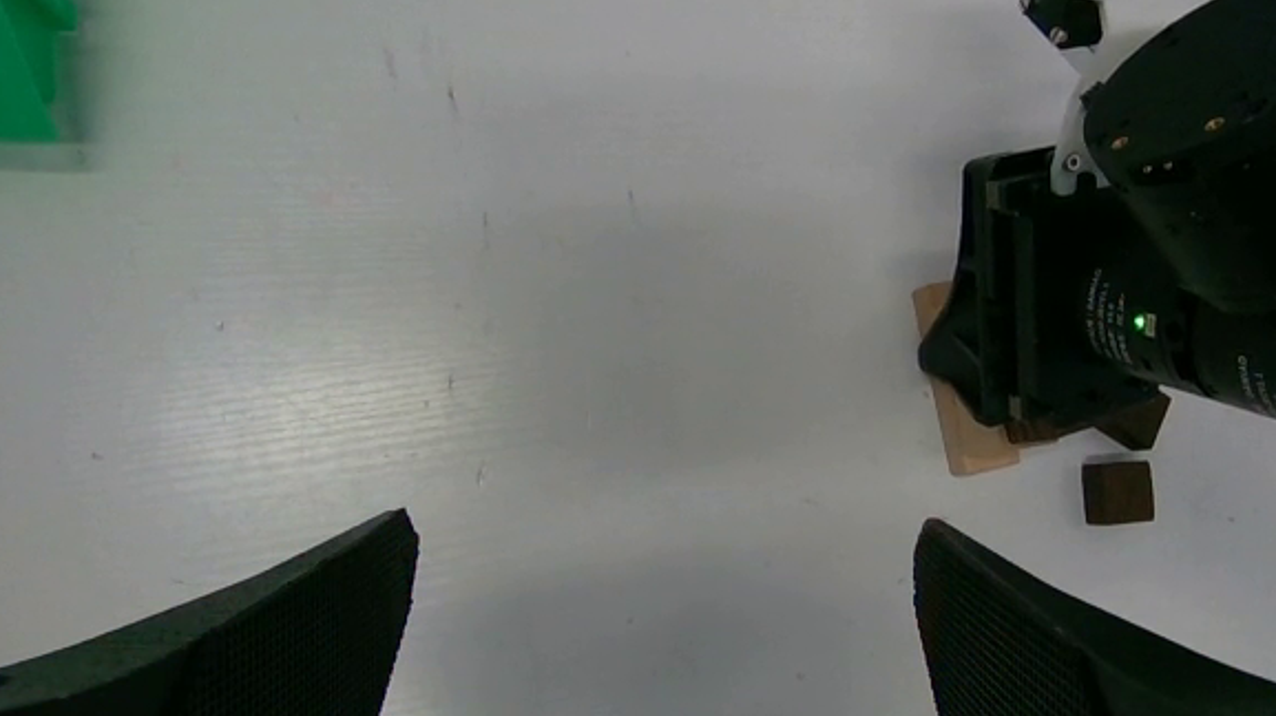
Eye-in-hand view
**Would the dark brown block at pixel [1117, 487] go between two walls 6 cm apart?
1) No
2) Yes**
2

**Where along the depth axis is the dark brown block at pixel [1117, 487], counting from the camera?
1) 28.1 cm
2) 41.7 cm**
2

